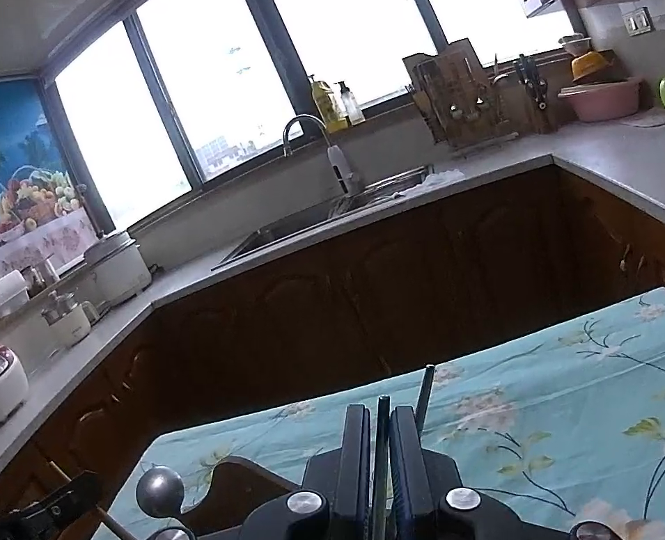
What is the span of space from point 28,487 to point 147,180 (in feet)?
5.717

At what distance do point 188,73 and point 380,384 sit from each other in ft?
6.617

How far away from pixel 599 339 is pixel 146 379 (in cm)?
140.9

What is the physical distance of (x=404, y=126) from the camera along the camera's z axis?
1.787 metres

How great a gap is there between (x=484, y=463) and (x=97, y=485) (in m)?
0.277

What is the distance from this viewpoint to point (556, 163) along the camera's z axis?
1034mm

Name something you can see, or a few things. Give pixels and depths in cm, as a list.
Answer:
- ball-ended utensil (160, 492): 20.6 cm

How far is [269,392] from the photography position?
1543mm

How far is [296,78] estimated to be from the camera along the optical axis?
186.4 cm

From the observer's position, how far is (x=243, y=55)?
6.139 ft

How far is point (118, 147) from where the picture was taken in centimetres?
211.7

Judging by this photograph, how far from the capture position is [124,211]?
225.1 cm

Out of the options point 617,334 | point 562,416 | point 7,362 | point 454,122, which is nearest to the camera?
point 562,416

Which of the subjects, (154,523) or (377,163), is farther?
(377,163)

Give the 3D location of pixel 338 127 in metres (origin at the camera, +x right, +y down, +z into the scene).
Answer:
(0.020, -0.619, 1.792)

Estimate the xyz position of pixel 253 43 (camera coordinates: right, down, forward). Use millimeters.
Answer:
(-399, -1099, 1845)

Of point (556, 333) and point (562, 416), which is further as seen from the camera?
point (556, 333)

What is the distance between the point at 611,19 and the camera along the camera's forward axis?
47.23 inches
